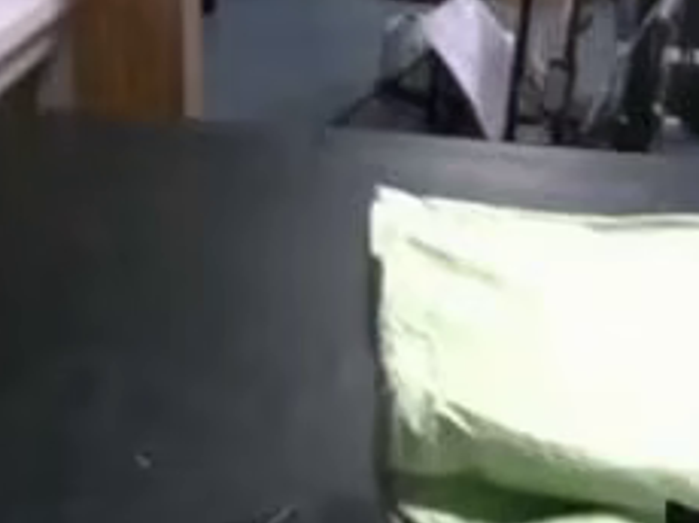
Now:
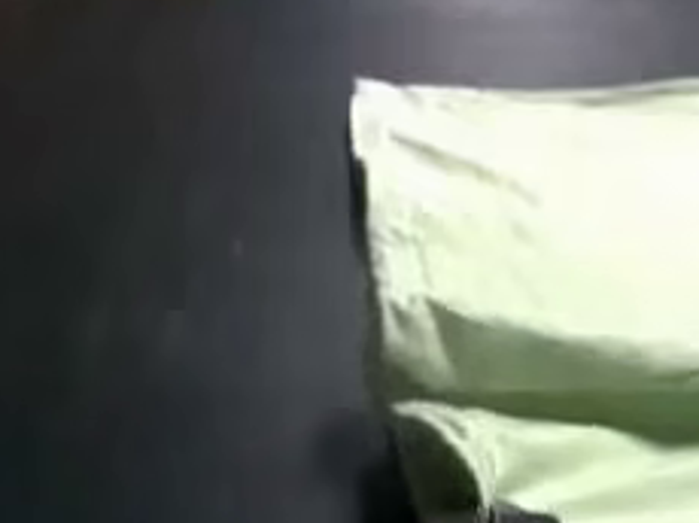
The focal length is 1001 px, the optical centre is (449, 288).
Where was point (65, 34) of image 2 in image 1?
[0, 170]
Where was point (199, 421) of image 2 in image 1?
out of view
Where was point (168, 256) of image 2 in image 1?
[56, 466]
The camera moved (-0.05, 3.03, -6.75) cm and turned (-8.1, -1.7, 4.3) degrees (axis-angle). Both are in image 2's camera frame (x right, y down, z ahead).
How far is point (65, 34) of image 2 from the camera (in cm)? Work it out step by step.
Match in image 1: (0, 170)
Lens distortion: small
Without the rotation = (0, 170) rotated by (8.1, 1.7, -4.3) degrees = (12, 60)
Shift in x = 12 - 65 = -53 px
Pixels from centre = 12 - 449 = -437 px
Depth = (focal length * move right - pixels from centre * move ahead) / shift = (1001 * (-0.05) - (-437) * (-6.75)) / (-53) = (-50.05 - 2949.75) / (-53) = -2999.8 / (-53) = 56.6 cm
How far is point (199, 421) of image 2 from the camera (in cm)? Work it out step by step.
Match in image 1: out of view, so can't triangulate
Depth by eye ≈ 29.3 cm
